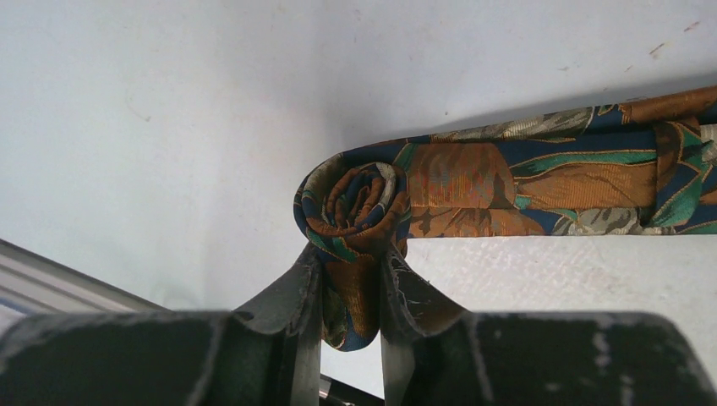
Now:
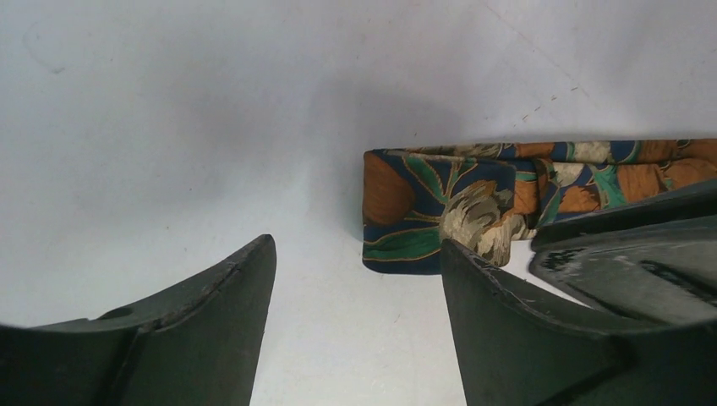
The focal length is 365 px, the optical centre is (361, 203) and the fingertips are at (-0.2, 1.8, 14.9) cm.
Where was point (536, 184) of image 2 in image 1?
[652, 168]
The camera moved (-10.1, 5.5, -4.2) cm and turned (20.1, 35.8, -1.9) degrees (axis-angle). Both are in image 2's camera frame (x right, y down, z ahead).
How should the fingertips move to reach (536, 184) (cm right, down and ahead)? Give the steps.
Same point in image 1: (652, 168)
Lens distortion: small
Corrected for the turn = (652, 168) rotated by (-20.1, -35.8, 1.9) degrees = (379, 300)
Parallax in x = 379 − 536 = -157 px
Pixels from centre = 379 − 361 = 18 px
Depth = (focal length × move right − pixels from centre × move ahead) / parallax = (365 × (-10.1) − 18 × (-4.2)) / (-157) = (-3686.5 − (-75.6)) / (-157) = -3610.9 / (-157) = 23.0 cm
Right of the camera = (x − centre x) × depth / focal length = (536 − 361) × 23.0 / 365 = 11.0 cm
Down from the camera = (y − centre y) × depth / focal length = (184 − 203) × 23.0 / 365 = -1.2 cm
Offset = (right, down, depth) − fingertips = (11.0, -1.2, 23.0) − (-0.2, 1.8, 14.9) = (11.2, -3.0, 8.1) cm
If I closed now, would that point be between the fingertips? no
